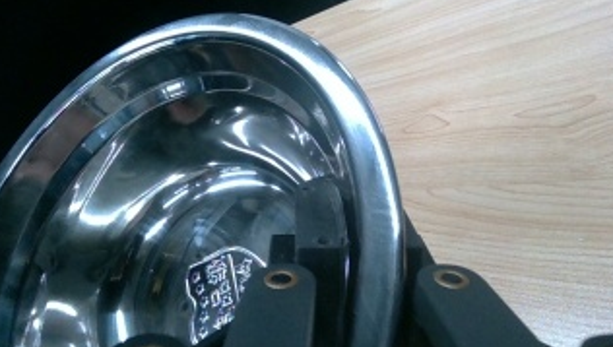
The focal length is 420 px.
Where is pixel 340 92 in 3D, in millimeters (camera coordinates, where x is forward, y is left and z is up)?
(96, -8, 18)

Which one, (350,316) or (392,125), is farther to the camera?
(392,125)

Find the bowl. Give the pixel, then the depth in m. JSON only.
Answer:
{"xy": [134, 247], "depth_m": 0.189}

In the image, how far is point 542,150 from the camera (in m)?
0.207

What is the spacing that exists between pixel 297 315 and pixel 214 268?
0.118 meters

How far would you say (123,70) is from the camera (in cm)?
17.3

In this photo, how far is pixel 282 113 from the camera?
161 mm

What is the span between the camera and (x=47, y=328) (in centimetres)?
17.5

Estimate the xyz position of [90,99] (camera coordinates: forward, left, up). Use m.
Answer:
(0.179, 0.092, 0.031)

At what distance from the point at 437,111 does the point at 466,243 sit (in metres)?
0.102

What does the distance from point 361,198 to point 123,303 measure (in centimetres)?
14.5

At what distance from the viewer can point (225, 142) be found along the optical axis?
0.181 m

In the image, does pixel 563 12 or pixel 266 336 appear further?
pixel 563 12

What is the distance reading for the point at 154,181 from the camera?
0.632 ft

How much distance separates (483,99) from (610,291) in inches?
5.22

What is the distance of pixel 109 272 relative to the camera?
0.186m

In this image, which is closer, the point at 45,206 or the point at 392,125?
the point at 45,206

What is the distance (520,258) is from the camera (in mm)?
179
